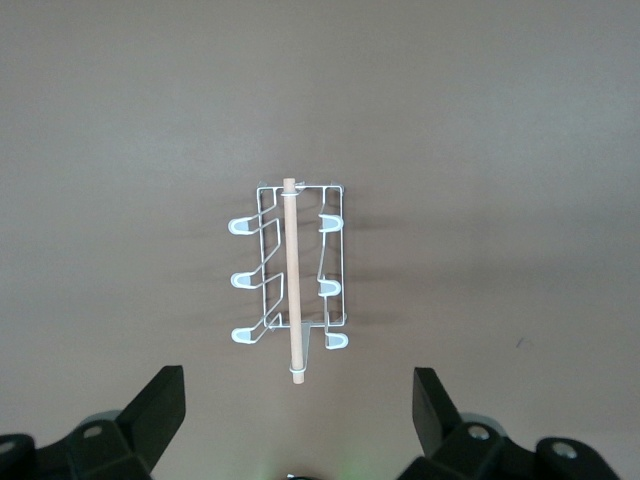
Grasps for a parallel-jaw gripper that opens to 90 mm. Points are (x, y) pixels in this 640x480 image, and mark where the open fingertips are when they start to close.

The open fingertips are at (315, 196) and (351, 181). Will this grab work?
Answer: No

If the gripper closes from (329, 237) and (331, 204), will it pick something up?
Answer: Yes

